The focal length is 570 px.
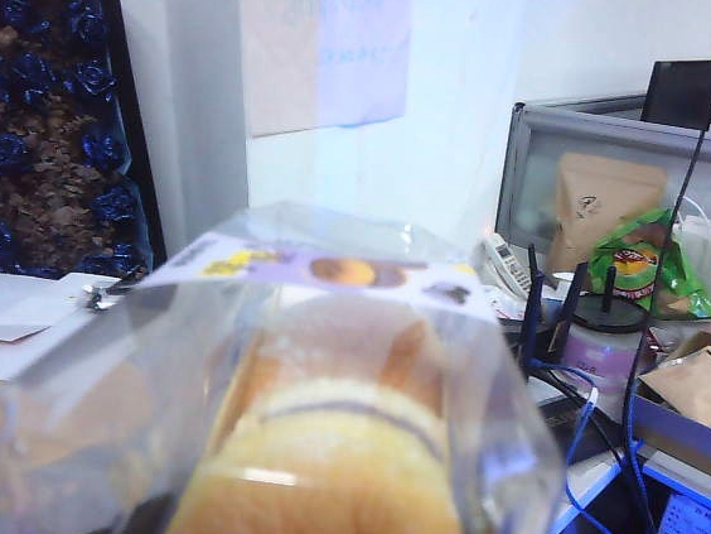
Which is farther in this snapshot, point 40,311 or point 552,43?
point 552,43

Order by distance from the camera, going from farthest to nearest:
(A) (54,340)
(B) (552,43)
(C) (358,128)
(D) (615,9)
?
1. (D) (615,9)
2. (B) (552,43)
3. (C) (358,128)
4. (A) (54,340)

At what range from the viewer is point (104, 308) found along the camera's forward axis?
20.52 inches

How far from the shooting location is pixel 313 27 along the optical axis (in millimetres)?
758

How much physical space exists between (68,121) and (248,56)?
0.744 ft

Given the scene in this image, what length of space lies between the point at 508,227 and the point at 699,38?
1.226 meters

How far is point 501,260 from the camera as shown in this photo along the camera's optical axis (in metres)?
1.186

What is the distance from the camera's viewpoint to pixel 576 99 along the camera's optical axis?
4.929 feet

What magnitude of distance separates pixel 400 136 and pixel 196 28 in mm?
347

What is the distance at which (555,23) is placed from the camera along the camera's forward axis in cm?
136.0

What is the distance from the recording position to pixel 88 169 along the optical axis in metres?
0.708

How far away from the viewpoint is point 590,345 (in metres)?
0.920

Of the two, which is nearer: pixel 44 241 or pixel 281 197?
pixel 44 241

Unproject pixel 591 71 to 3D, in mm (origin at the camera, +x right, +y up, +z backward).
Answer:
(642, 531, -1550)

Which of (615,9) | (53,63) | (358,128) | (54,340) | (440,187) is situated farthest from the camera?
(615,9)

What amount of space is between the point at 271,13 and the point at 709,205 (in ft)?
2.872

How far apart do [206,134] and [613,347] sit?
2.303 feet

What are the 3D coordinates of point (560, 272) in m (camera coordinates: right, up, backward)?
(0.432, -0.011, -1.195)

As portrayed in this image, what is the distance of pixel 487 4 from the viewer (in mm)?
978

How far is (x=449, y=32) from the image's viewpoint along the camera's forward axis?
938 millimetres

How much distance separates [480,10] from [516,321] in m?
0.539

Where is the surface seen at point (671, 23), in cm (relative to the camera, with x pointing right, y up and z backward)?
(99.4, 76.6, -178.9)

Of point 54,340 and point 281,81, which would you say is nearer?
point 54,340
